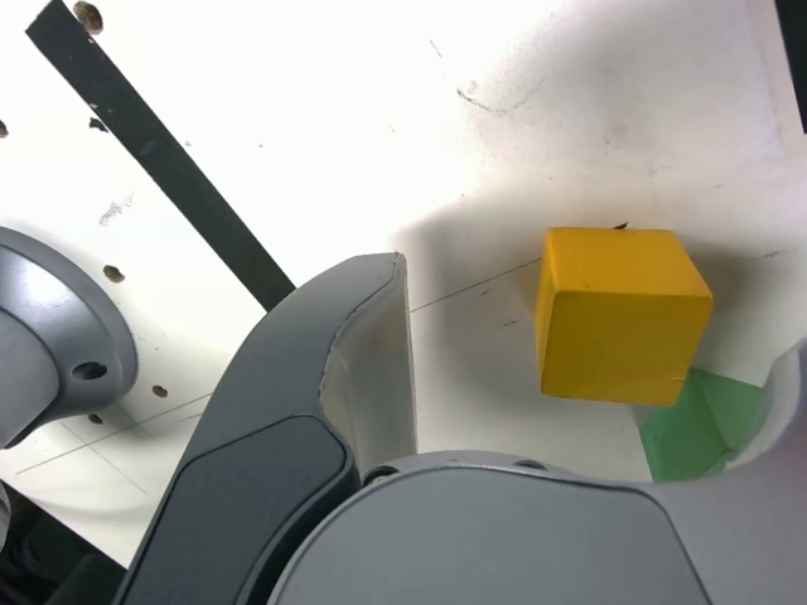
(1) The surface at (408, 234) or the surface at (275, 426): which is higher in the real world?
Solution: The surface at (275, 426).
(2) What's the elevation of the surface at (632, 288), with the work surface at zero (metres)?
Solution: Roughly 0.040 metres.
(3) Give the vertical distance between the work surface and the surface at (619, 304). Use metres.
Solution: Roughly 0.044 metres.
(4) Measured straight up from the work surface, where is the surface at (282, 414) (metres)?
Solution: Roughly 0.109 metres.
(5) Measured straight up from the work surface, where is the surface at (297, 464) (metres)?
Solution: Roughly 0.118 metres.
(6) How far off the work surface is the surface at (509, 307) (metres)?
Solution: Roughly 0.000 metres.
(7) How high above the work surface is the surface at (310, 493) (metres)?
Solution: Roughly 0.122 metres.
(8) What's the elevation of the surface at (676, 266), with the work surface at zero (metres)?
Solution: Roughly 0.027 metres.
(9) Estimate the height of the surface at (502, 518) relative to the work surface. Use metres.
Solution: Roughly 0.125 metres.
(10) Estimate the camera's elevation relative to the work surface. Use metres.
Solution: Roughly 0.158 metres.
